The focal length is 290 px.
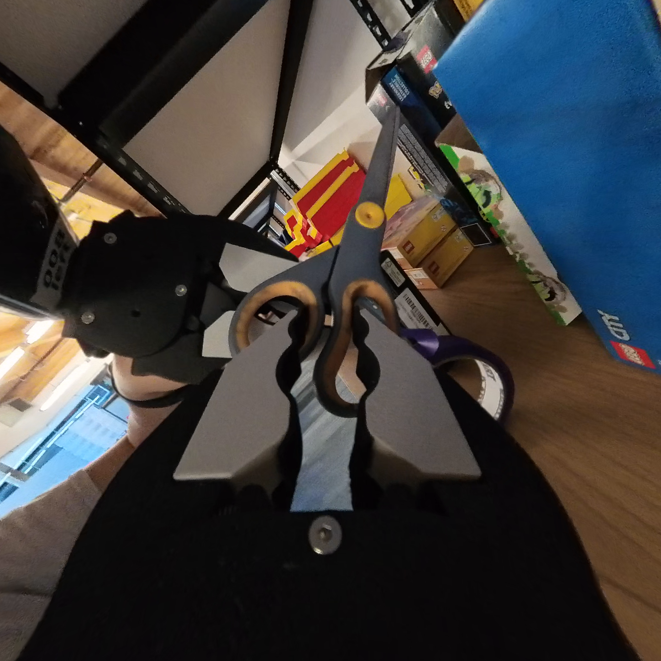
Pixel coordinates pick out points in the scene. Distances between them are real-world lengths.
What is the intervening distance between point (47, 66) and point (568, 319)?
70.2cm

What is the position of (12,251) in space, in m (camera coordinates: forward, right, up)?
(0.083, -0.091, 0.023)

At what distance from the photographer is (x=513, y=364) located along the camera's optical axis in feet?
0.850

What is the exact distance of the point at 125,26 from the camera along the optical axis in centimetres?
44.2

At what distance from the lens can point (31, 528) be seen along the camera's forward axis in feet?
1.020

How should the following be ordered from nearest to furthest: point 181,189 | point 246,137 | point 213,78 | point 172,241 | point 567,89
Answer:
point 567,89 → point 172,241 → point 213,78 → point 181,189 → point 246,137

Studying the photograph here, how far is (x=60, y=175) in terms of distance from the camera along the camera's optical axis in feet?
9.256

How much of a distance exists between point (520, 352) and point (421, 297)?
10.2 cm

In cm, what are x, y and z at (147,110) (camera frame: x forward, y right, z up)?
(52.5, -33.1, 39.7)

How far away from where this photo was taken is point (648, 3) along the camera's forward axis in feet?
0.250

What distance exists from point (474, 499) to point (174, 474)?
6.4cm

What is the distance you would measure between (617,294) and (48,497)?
572 millimetres

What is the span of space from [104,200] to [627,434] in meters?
4.645

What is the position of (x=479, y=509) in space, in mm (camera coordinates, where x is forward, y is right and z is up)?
(57, 30, -36)

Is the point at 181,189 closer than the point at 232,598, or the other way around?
the point at 232,598

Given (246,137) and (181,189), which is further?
(246,137)

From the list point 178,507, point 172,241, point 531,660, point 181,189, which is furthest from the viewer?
point 181,189

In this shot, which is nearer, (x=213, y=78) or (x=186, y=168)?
(x=213, y=78)

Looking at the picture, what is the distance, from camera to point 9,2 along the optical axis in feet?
1.060

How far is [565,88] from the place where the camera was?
0.102m

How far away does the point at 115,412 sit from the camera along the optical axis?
4.966 metres

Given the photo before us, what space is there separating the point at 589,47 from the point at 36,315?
0.731 feet

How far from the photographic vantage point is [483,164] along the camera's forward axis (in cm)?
18.9
